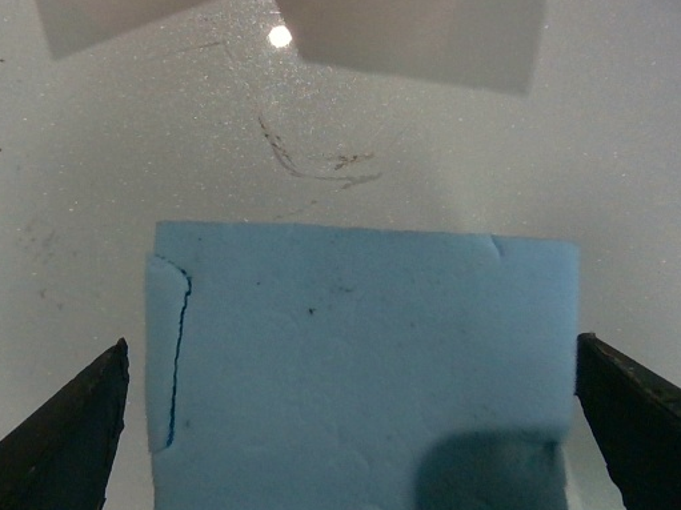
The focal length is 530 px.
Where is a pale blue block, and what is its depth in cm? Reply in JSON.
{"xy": [363, 361], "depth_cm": 7.3}
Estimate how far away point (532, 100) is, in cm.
13.6
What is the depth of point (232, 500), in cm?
7.4
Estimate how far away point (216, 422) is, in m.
0.075
